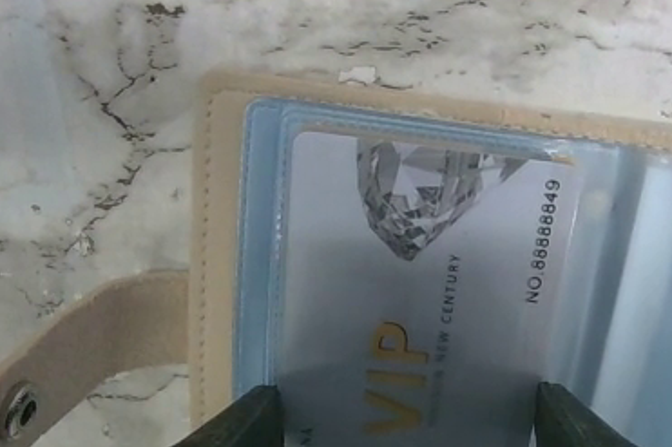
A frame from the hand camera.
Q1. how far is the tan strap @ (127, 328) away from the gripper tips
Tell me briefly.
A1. About 6.0 centimetres from the tan strap @ (127, 328).

